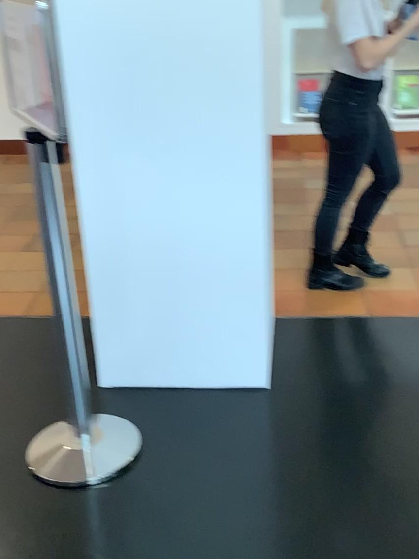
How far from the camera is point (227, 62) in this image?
234cm

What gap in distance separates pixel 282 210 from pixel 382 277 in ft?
3.66

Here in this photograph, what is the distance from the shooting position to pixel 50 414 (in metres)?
2.72

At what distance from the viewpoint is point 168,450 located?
8.20ft

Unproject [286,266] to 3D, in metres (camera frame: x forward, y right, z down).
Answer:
(3.82, 0.38, -0.06)

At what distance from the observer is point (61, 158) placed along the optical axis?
2.15 metres

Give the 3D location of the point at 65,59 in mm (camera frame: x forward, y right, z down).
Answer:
(2367, -438, -668)

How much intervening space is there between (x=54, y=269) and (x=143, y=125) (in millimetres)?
549

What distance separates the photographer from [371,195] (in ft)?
10.8

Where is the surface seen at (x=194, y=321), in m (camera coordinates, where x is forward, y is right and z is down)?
(2.71, -0.05, 0.14)

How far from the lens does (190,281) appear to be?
265cm

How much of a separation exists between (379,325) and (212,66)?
4.56 ft

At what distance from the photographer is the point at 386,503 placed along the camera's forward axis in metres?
2.22

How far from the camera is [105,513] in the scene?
7.34 ft

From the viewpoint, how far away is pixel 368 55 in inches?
116

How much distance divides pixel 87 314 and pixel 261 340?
0.61 m
